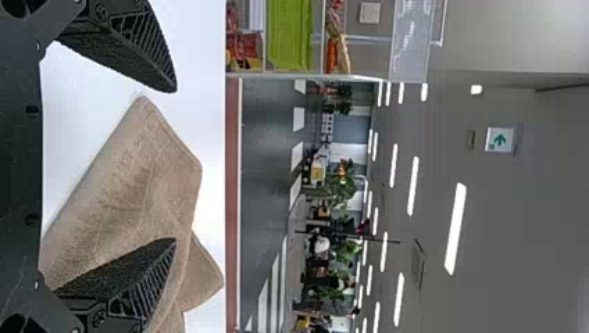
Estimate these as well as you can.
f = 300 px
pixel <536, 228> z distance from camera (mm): 2549
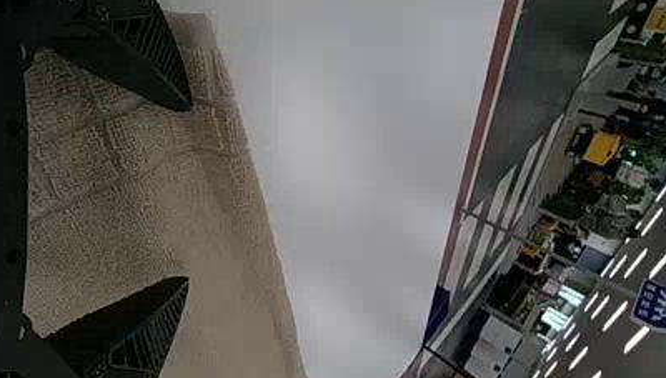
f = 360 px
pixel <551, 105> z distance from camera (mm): 4794
